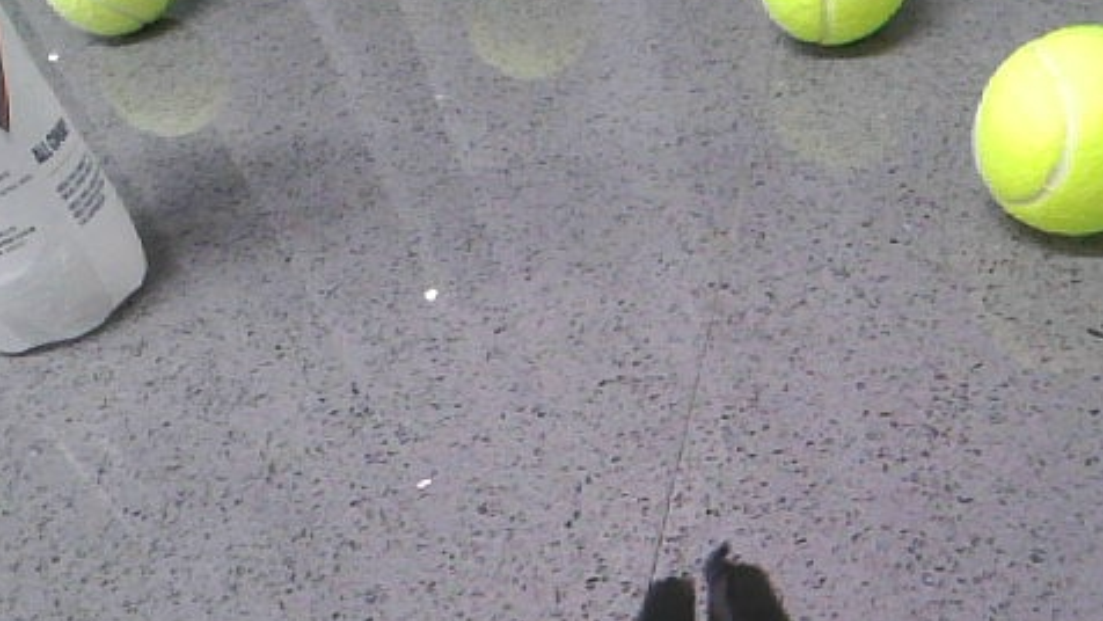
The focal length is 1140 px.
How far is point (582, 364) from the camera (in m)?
0.380
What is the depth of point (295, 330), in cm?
41.8
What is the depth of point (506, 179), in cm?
46.8
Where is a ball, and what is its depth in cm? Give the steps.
Location: (1083, 123)
Opposite edges: (1084, 26), (1084, 232)
Size in the image = 232 − 26 = 206 px
Actual size ≈ 6.5 cm
Distance = focal length × actual size ÷ size in the image = 1140 × 6.5 ÷ 206 = 36.0 cm
